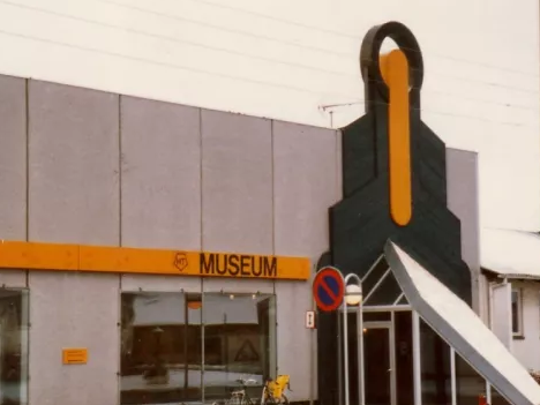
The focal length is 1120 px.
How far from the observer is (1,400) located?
73.6 feet

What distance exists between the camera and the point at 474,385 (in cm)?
2763

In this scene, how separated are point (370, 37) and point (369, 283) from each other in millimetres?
6460

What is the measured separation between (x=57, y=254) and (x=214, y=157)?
4950 mm

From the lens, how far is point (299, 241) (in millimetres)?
27994

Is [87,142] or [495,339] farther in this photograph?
[495,339]

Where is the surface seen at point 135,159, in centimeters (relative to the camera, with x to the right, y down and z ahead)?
(-299, -95, 2500)

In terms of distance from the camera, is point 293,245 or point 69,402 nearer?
point 69,402

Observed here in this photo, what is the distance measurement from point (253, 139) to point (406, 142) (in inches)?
199

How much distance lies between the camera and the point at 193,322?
25.7 metres

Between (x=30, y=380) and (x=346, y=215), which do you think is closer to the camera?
(x=30, y=380)

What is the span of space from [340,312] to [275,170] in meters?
4.03

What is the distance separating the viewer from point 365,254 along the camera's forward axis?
2913 centimetres

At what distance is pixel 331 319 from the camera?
28380 millimetres

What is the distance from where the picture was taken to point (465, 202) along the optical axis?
32.3 m

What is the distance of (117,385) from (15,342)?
8.59ft

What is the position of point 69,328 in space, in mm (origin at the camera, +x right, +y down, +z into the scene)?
(-4206, 2642, 23482)

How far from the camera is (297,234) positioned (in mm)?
27935

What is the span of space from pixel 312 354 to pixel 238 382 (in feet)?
8.85

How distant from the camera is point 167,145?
2561 cm

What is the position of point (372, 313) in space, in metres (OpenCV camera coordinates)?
(2.59, 2.81, 28.44)
